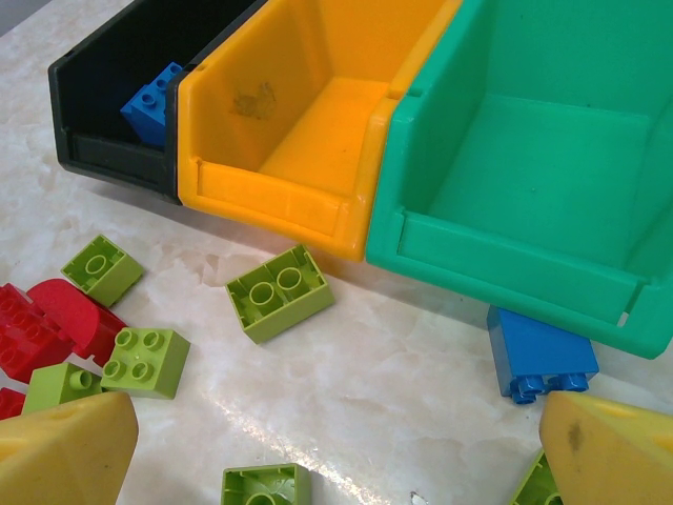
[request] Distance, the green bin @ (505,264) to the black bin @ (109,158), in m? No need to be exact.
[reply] 0.25 meters.
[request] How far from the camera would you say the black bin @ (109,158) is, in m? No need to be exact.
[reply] 0.27 meters.
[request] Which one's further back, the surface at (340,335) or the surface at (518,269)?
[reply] The surface at (340,335).
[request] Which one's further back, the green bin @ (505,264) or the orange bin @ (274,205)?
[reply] The orange bin.
